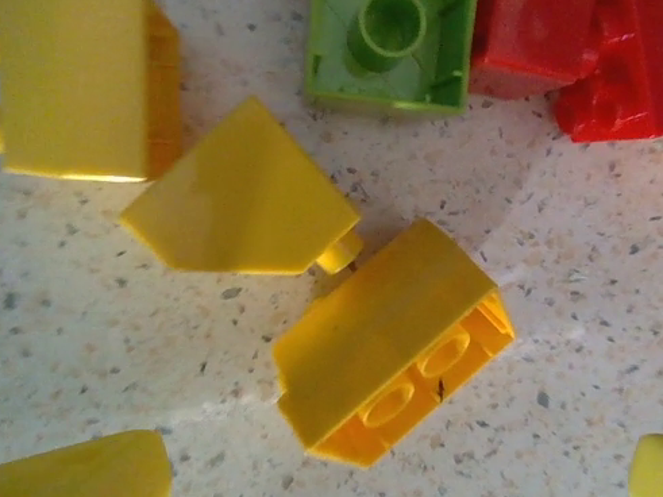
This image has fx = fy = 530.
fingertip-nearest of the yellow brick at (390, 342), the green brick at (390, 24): the yellow brick
